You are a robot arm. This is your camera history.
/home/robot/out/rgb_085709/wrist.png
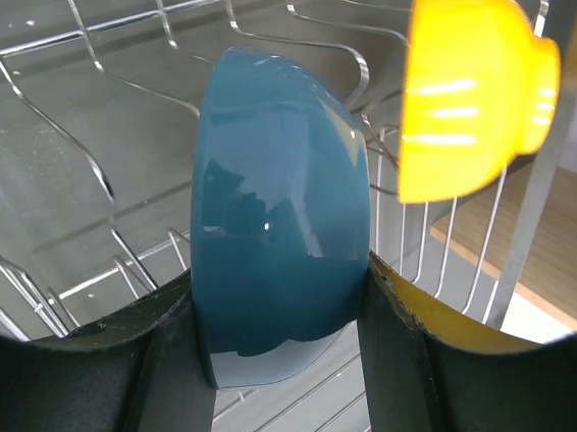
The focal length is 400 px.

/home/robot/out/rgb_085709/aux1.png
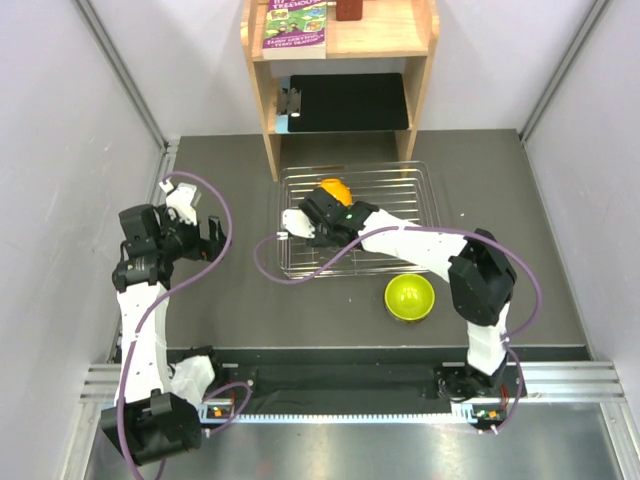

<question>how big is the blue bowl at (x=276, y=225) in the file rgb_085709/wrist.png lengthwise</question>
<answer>0.089 m</answer>
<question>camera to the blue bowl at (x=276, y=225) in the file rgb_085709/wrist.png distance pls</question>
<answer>0.091 m</answer>
